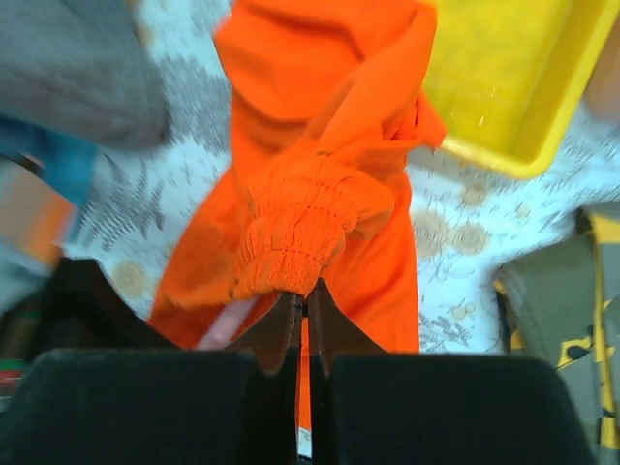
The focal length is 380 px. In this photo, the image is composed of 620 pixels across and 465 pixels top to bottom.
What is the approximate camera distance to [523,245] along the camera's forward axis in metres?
0.336

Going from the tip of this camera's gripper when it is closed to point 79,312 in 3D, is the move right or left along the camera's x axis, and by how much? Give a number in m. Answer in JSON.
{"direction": "left", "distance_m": 0.100}

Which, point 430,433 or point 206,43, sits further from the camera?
point 206,43

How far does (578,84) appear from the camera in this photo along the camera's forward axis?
269mm

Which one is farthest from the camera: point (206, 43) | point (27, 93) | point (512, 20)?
point (206, 43)

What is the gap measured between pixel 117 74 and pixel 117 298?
208mm

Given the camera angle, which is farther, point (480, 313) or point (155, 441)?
point (480, 313)

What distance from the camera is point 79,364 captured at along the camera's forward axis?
3.4cm

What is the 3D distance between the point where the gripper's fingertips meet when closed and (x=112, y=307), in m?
0.097

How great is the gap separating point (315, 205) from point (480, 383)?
0.124 m

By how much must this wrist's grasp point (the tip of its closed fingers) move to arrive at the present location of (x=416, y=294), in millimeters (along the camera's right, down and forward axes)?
(90, 29, 169)

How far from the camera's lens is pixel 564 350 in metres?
0.295

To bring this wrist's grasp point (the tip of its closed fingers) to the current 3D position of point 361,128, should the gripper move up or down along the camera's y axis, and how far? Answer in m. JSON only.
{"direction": "up", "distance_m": 0.073}

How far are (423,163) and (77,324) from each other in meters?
0.292

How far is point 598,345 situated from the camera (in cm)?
29.6

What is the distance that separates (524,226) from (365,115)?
224mm

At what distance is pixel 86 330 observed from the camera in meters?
0.163

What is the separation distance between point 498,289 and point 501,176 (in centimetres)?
10.1

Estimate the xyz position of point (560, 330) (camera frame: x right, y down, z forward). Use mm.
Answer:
(196, 74, 295)

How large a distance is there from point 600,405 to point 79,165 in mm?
507

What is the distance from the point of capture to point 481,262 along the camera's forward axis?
1.116 feet

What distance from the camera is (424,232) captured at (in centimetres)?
34.5

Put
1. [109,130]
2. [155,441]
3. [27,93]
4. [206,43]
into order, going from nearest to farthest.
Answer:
1. [155,441]
2. [27,93]
3. [109,130]
4. [206,43]

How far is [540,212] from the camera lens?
0.333 m

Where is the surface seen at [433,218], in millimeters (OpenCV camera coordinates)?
(111, -17, 344)

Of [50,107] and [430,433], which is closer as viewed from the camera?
[430,433]

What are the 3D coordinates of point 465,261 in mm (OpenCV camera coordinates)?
(140, 22, 342)
